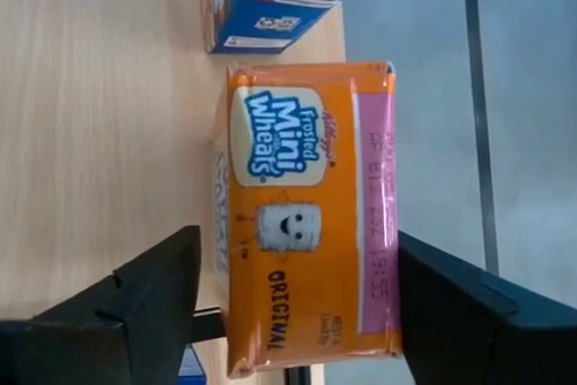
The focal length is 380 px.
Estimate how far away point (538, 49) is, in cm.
175.0
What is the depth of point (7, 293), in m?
0.169
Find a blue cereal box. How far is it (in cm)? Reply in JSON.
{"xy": [266, 0], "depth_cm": 14.4}
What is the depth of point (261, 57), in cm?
21.3
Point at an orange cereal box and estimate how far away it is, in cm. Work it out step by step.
Position in the image: (306, 227)
Edges: (302, 66), (309, 363)
Size in pixels = √((309 − 302)² + (363 − 66)²) = 297 px
Physical size ≈ 6.6 cm
Distance from the camera = focal length × physical size ÷ size in pixels = 380 × 6.6 ÷ 297 = 8.4 cm
